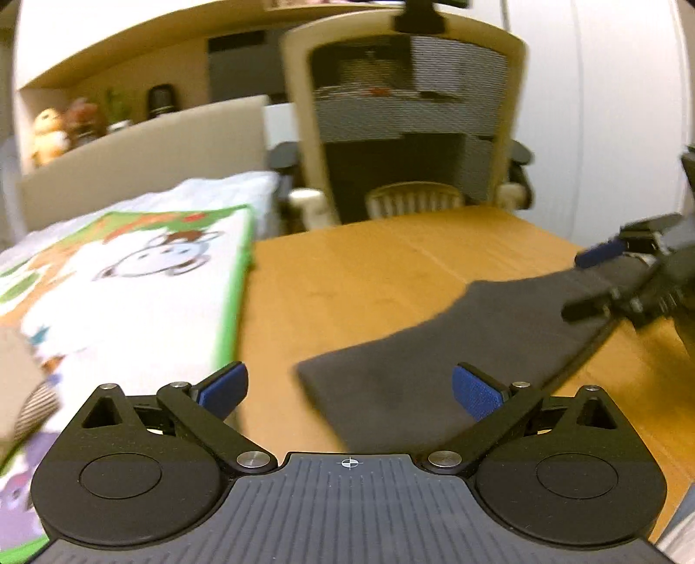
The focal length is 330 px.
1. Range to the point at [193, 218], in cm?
About 70.2 cm.
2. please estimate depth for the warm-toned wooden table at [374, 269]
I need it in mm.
About 409 mm.
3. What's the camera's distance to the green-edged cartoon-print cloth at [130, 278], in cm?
About 40.2 cm.
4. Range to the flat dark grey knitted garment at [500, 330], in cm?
About 27.8 cm.
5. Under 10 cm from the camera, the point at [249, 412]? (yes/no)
No.
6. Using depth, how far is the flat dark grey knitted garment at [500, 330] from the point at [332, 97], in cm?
About 49.3 cm.
